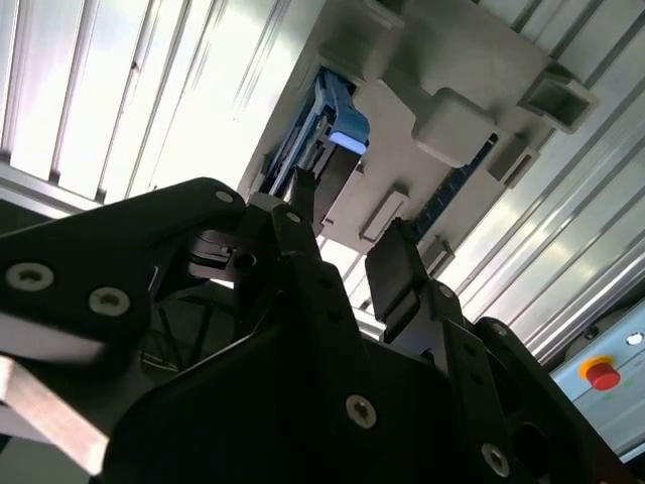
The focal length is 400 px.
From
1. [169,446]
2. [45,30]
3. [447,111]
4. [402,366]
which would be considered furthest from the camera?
[45,30]

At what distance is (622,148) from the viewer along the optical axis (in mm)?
347

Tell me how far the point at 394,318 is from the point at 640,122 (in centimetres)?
34.8

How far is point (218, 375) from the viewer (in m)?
0.068

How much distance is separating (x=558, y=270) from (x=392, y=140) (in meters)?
0.236

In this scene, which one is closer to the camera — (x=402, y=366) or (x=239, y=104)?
(x=402, y=366)

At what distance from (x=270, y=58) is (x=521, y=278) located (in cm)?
32.8

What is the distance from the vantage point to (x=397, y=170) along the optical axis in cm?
34.4

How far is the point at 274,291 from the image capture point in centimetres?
9.5

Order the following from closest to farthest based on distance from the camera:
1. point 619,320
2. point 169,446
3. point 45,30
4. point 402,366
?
1. point 169,446
2. point 402,366
3. point 45,30
4. point 619,320

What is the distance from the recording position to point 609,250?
0.402 m

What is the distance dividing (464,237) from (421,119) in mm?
219

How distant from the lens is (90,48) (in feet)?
0.979

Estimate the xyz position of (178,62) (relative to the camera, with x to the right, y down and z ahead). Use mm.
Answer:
(-109, -137, 305)

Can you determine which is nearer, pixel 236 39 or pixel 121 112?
pixel 236 39

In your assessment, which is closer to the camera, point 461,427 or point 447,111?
point 461,427

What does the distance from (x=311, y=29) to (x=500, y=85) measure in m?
0.153

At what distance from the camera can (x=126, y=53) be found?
301mm

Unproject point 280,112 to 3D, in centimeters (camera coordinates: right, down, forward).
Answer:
(-3.2, -10.3, 32.3)

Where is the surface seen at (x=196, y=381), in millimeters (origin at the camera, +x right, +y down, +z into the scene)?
(-20, 23, 65)

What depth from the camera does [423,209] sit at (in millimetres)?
361

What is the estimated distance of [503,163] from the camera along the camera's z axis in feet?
1.091

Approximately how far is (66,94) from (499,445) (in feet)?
1.218
